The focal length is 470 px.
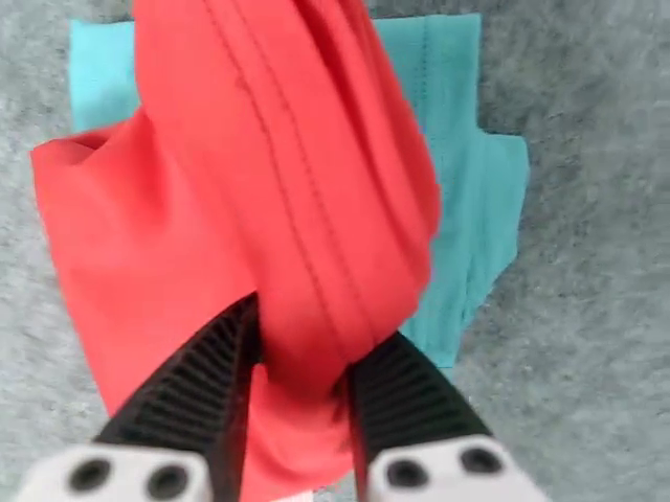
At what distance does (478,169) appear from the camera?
0.175 m

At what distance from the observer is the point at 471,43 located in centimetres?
16.8

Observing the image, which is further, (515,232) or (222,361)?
(515,232)

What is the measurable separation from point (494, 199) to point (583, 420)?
119 millimetres

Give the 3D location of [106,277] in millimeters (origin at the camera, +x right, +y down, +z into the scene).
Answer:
(-79, 12, 170)

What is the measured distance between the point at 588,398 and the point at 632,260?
67 millimetres

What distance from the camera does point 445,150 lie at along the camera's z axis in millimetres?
173

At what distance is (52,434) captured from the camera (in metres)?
0.256

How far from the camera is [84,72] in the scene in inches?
7.27

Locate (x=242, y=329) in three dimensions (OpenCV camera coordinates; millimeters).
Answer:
(-21, 20, 113)

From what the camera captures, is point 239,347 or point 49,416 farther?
point 49,416

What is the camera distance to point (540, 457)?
227mm

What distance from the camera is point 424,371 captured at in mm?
100

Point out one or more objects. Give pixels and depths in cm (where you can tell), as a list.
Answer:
- teal shirt (466,178): 17.4 cm
- red shirt (263,188)

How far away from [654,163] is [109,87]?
21.2 centimetres

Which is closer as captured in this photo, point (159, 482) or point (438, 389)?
point (159, 482)

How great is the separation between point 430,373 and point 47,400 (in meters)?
0.233

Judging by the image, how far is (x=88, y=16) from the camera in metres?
0.193
